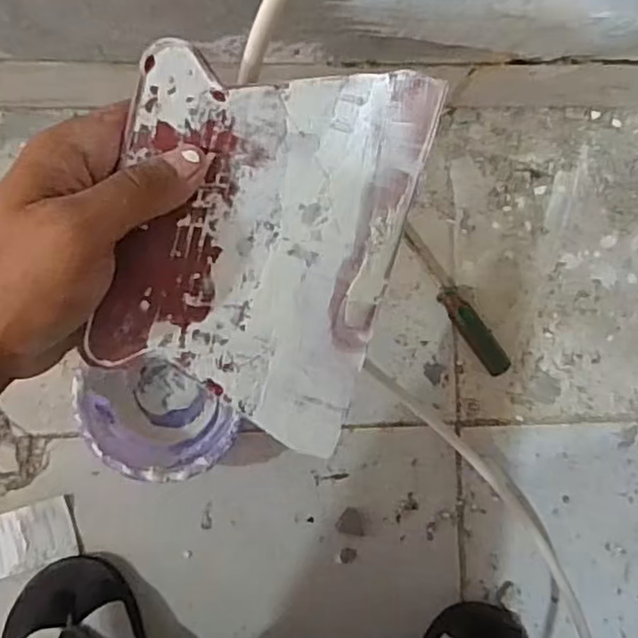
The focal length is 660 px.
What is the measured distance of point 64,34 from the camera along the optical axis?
445 mm

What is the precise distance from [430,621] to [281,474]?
0.581 feet

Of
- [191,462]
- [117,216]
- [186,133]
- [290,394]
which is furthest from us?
[191,462]

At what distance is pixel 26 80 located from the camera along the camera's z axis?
0.550 m

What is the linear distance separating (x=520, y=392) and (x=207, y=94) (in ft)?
1.380

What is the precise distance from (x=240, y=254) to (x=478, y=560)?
0.410m

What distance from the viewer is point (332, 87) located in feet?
0.907

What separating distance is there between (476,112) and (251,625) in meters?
0.487

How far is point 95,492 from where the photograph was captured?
1.811ft

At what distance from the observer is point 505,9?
42.1 centimetres

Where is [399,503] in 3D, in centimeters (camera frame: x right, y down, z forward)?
(6.9, 15.9, 57.1)

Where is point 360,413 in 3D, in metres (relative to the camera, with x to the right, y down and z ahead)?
(0.036, 0.081, 0.573)

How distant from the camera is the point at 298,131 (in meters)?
0.278

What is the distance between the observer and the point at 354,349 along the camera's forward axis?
303 mm

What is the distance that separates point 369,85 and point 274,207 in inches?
2.54

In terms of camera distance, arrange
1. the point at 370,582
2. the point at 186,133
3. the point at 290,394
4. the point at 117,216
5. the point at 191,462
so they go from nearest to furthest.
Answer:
1. the point at 117,216
2. the point at 186,133
3. the point at 290,394
4. the point at 191,462
5. the point at 370,582

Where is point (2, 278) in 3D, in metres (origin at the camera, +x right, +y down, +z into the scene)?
(-0.110, -0.014, 0.232)

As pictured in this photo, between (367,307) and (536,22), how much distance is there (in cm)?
26.7

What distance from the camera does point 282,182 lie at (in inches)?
11.10

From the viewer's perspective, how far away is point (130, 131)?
0.873ft

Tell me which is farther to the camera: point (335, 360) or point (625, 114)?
point (625, 114)

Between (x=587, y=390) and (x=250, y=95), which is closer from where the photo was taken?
(x=250, y=95)

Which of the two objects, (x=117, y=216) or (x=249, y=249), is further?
(x=249, y=249)
